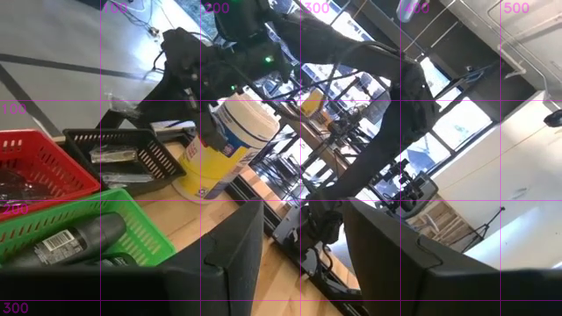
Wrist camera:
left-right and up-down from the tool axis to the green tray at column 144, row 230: 7 in left; 6 in down
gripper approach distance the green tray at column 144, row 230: 8 in
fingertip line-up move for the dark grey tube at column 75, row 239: 9 in left; 5 in down
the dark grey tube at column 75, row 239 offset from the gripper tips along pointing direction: 6 in
